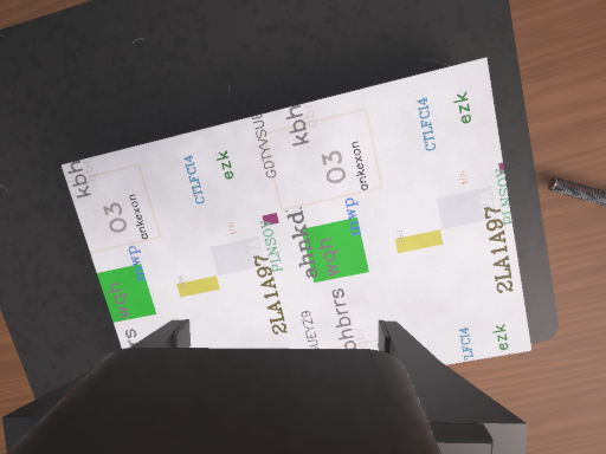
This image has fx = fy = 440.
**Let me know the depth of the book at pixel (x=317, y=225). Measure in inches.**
9 in

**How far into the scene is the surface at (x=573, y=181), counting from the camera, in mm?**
243 mm

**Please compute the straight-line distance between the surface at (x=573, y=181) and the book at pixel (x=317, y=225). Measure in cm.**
15 cm

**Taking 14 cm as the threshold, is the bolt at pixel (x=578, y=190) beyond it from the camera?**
yes

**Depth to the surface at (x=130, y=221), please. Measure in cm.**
23 cm

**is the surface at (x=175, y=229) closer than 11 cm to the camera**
no

